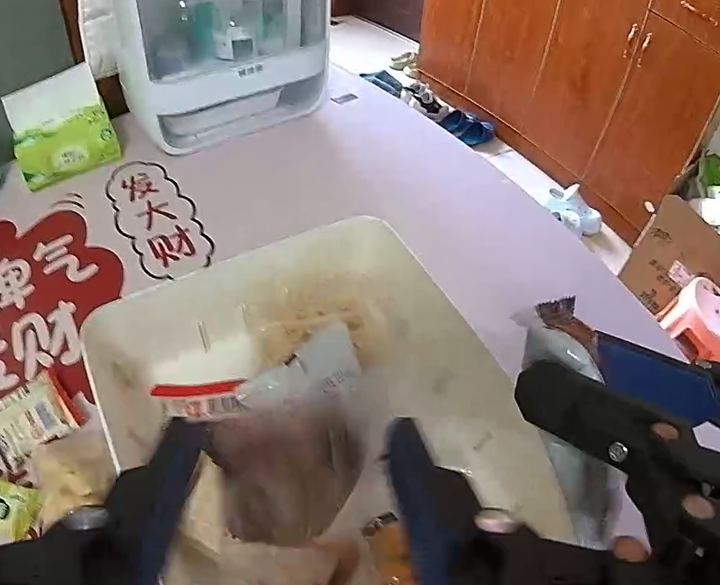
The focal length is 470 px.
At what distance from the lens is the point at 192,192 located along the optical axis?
49.5cm

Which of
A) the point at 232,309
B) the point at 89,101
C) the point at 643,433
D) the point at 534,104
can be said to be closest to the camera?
the point at 643,433

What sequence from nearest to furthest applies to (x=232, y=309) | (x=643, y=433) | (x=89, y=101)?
1. (x=643, y=433)
2. (x=232, y=309)
3. (x=89, y=101)

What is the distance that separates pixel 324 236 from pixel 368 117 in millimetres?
340

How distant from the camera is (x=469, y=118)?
6.462 ft

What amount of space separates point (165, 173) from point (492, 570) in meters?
0.543

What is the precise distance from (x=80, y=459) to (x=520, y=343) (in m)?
0.375

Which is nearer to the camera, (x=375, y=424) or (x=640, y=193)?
(x=375, y=424)

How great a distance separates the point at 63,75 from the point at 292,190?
13.16 inches

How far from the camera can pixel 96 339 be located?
282 millimetres

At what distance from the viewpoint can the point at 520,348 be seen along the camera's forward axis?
1.357ft

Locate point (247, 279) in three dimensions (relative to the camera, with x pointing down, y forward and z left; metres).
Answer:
(-0.010, 0.344, 0.083)

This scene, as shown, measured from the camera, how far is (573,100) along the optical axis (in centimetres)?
160.2

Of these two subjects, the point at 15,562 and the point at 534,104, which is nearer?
the point at 15,562

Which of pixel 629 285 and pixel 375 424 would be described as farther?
pixel 629 285

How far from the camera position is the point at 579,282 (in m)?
0.477

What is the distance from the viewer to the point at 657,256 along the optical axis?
1360mm

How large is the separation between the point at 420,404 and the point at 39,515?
0.302m

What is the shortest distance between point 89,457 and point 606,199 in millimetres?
1900

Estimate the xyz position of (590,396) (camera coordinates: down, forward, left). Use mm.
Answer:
(26, 113, -62)

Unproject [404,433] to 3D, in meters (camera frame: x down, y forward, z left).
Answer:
(0.032, 0.106, -0.011)

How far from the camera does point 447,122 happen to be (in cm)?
199.1

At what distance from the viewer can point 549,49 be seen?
61.53 inches
